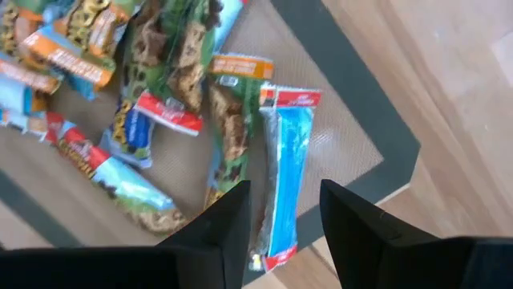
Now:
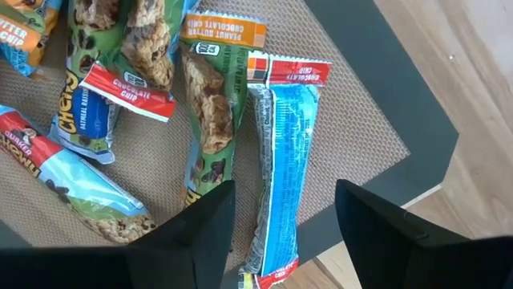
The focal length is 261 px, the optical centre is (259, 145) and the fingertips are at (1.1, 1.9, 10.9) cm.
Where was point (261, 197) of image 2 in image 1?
[268, 193]
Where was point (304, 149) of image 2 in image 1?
[302, 156]
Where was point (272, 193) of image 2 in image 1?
[278, 191]
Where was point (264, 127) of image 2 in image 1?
[271, 139]
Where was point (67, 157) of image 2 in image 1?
[115, 163]
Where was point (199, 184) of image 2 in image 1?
[221, 183]
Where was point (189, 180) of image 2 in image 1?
[213, 180]
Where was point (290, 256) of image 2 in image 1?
[290, 242]
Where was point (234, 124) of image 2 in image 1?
[248, 137]
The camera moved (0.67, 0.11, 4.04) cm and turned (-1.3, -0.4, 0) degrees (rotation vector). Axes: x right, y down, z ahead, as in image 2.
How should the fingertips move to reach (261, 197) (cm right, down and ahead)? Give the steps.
In image 1: (268, 193)
Lens distortion: small
Without the rotation = (268, 193) rotated by (1.3, 0.4, 0) degrees = (270, 187)
Shift in y = 187 - 197 = -10 px
Pixels from centre = 187 - 145 = 42 px
Depth = (focal length * move down - pixels from centre * move ahead) / shift = (261 * 0.11 - 42 * 4.04) / (-10) = (28.71 - 169.68) / (-10) = -140.97 / (-10) = 14.1 cm
Right of the camera = (x - centre x) * depth / focal length = (261 - 259) * 14.1 / 261 = 0.1 cm
Down from the camera = (y - centre y) * depth / focal length = (197 - 145) * 14.1 / 261 = 2.8 cm
Offset = (right, down, depth) - fingertips = (0.1, 2.8, 14.1) - (1.1, 1.9, 10.9) = (-1.0, 0.9, 3.2) cm
Between the fingers? no
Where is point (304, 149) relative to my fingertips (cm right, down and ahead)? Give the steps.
In image 1: (302, 156)
Lens distortion: small
Without the rotation = (302, 156) rotated by (1.3, 0.4, 0) degrees = (304, 150)
Shift in y = 150 - 149 = 1 px, too small to triangulate
Estimated depth: about 12.3 cm
Right of the camera = (x - centre x) * depth / focal length = (304 - 259) * 12.3 / 261 = 2.1 cm
Down from the camera = (y - centre y) * depth / focal length = (149 - 145) * 12.3 / 261 = 0.2 cm
Offset = (right, down, depth) - fingertips = (2.1, 0.2, 12.3) - (1.1, 1.9, 10.9) = (1.0, -1.7, 1.4) cm
Between the fingers? no
